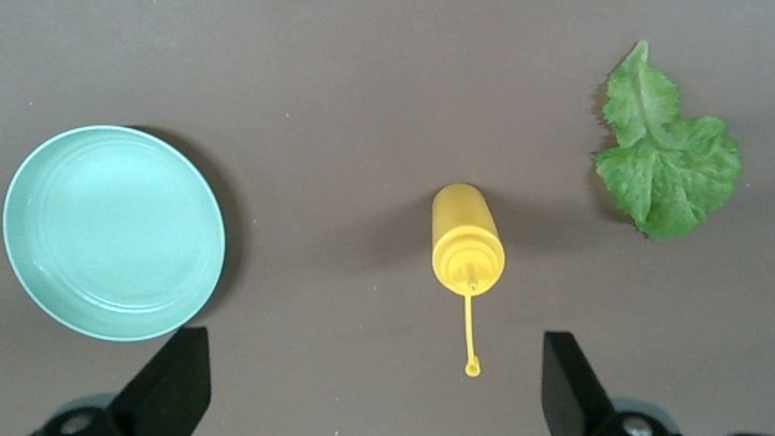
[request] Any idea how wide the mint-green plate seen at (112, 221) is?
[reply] approx. 196 millimeters
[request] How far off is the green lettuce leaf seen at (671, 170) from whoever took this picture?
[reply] approx. 494 millimeters
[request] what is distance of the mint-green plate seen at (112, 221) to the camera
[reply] approx. 520 millimeters
